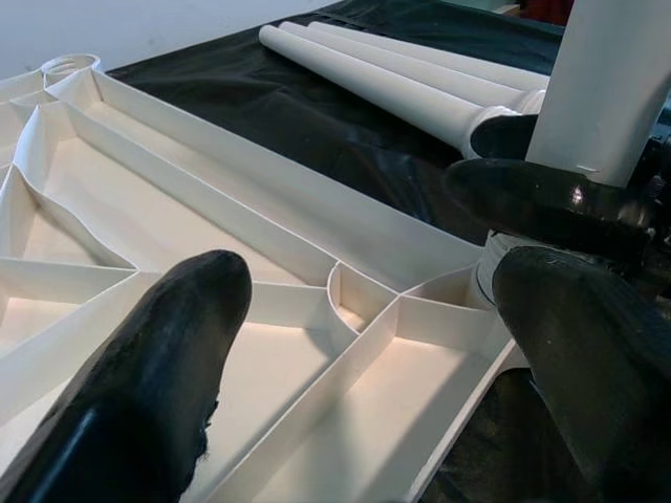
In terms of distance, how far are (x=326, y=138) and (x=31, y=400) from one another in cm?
26.1

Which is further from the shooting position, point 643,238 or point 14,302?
point 14,302

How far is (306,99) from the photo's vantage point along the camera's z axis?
409 mm

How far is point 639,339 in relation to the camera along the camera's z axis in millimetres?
62

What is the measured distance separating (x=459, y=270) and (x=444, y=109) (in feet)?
0.59

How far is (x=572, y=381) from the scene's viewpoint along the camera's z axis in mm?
74

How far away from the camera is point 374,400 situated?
18.1 cm

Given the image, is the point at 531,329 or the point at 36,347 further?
the point at 36,347

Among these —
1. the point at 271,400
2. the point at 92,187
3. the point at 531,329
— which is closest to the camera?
the point at 531,329

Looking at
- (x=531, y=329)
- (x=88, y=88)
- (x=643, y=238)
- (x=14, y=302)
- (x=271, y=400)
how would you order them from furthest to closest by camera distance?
(x=88, y=88), (x=14, y=302), (x=271, y=400), (x=643, y=238), (x=531, y=329)

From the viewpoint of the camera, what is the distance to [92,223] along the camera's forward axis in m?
0.28

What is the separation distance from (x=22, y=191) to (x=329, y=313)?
243 millimetres

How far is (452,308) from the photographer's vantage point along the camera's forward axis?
0.19m

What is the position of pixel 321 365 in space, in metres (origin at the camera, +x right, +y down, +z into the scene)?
(-0.009, 0.051, 0.192)

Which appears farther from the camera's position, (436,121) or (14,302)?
(436,121)

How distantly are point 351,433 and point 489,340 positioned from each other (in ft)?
0.23

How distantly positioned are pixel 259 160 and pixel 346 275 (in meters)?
0.12

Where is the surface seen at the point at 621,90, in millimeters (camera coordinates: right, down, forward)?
(86, -49, 130)

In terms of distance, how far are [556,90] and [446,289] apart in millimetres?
102

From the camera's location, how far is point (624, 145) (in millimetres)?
139

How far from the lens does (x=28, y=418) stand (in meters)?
0.18

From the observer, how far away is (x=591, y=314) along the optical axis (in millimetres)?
70

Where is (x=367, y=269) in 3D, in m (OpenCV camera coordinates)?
(0.015, 0.011, 0.247)
